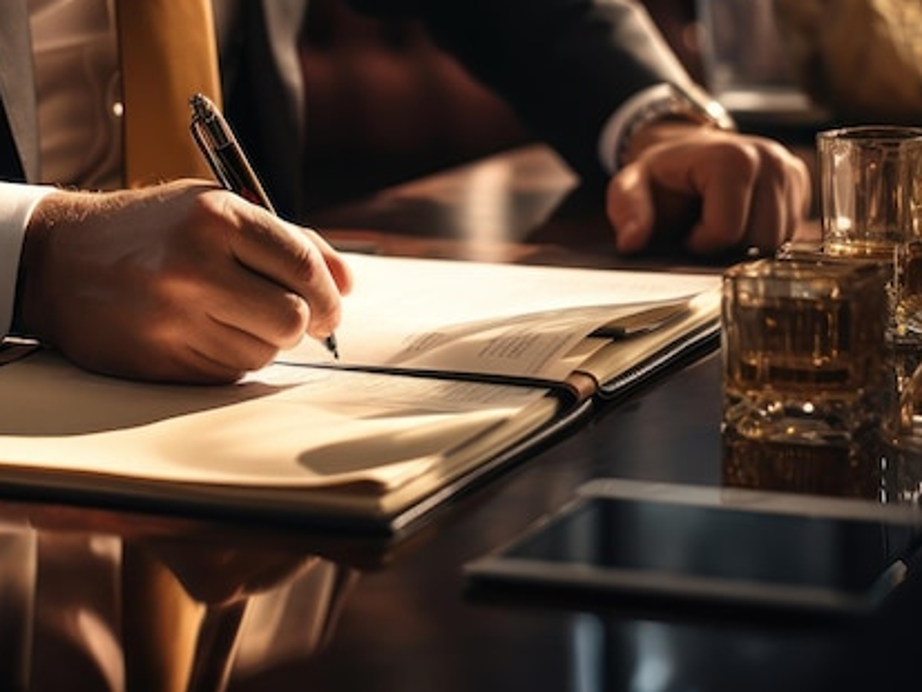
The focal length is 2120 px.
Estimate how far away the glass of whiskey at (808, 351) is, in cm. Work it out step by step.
Opposite edges: (808, 260), (808, 446)
True size ≈ 8.3 cm
Size in the image = 446 - 260 = 186 px
Distance from the camera = focal length * true size / size in the image = 2120 * 8.3 / 186 = 94.6 cm
